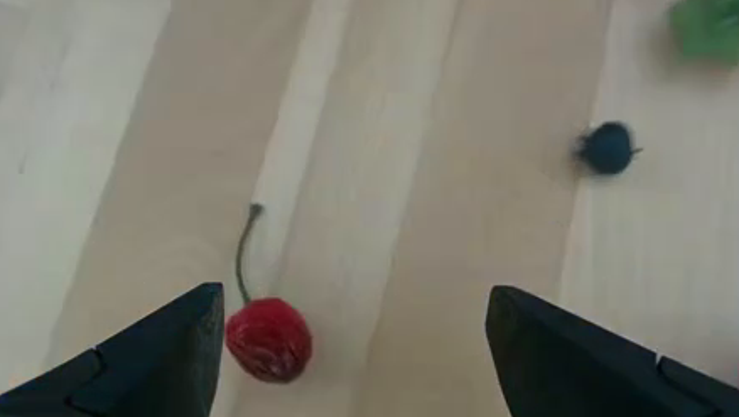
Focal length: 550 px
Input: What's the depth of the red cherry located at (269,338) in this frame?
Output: The distance between the lens and the red cherry located at (269,338) is 0.141 metres.
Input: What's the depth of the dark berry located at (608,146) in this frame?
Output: The distance between the lens and the dark berry located at (608,146) is 0.164 metres.
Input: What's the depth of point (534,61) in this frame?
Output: The distance between the lens and point (534,61) is 0.179 metres.
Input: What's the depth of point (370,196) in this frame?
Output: The distance between the lens and point (370,196) is 0.167 metres.
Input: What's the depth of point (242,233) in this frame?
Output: The distance between the lens and point (242,233) is 0.163 metres.
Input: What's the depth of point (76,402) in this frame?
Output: The distance between the lens and point (76,402) is 0.057 metres.
